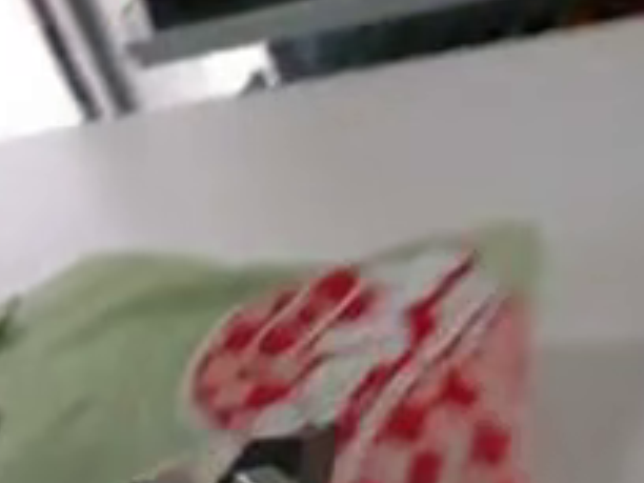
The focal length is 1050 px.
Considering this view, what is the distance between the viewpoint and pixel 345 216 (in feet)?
1.680

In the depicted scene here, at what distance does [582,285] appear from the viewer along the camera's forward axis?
0.376m

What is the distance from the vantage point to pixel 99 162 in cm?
74.0

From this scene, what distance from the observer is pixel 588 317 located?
35.9cm

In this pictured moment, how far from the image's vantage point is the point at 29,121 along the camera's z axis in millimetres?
2637

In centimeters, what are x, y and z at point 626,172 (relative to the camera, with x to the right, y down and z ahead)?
(13.2, -3.0, 43.8)

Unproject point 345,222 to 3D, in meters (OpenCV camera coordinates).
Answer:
(0.013, -0.009, 0.505)

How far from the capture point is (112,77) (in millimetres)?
2405

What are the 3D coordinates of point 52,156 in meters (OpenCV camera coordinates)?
(-0.186, -0.061, 0.790)

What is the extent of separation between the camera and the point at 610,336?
34.3 centimetres

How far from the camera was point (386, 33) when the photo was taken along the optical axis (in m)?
1.507

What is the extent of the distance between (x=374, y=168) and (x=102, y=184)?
21.7 centimetres

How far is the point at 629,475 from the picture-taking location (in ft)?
0.934

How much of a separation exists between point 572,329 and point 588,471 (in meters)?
0.072
